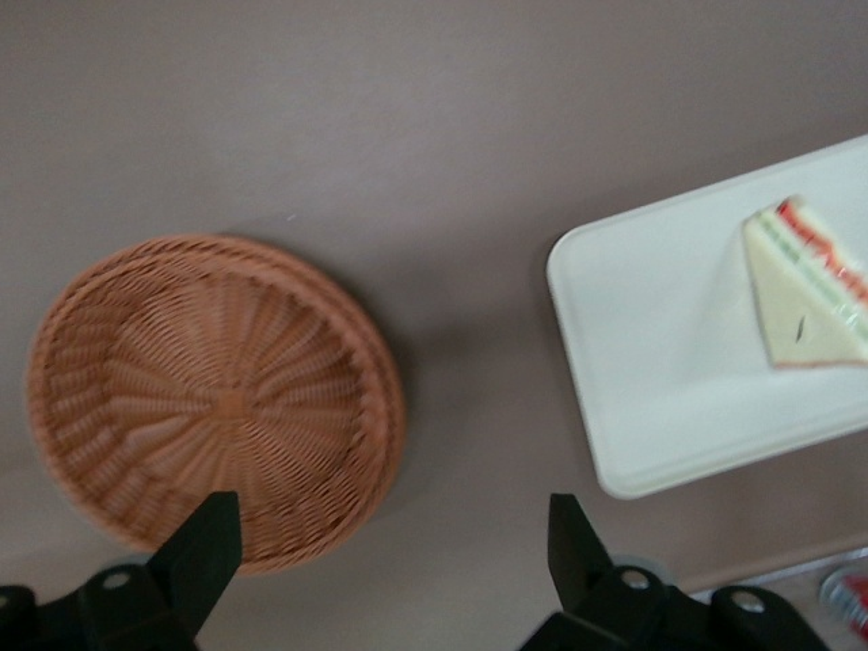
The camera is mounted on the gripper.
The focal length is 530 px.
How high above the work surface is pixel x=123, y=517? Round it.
4 cm.
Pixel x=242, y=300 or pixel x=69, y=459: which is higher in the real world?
Pixel x=69, y=459.
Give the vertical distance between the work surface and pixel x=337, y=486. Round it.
3 cm.
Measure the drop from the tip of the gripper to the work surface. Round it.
30 cm.
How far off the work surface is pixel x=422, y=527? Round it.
0 cm.
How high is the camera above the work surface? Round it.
44 cm.
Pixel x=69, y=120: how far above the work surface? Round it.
0 cm.
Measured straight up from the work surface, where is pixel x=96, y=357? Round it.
2 cm.
